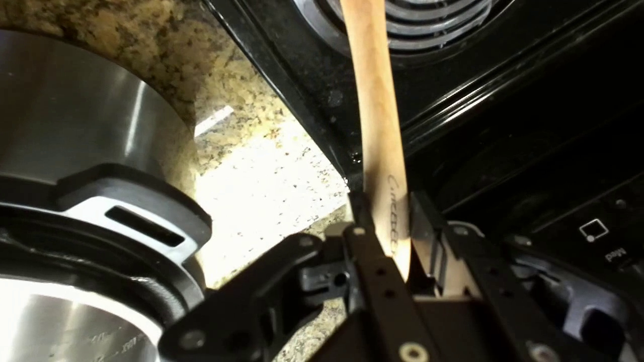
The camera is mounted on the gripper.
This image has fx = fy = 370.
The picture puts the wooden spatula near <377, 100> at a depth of sixteen centimetres.
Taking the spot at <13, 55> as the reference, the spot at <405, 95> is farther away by thirteen centimetres.
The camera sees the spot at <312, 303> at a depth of twelve centimetres.
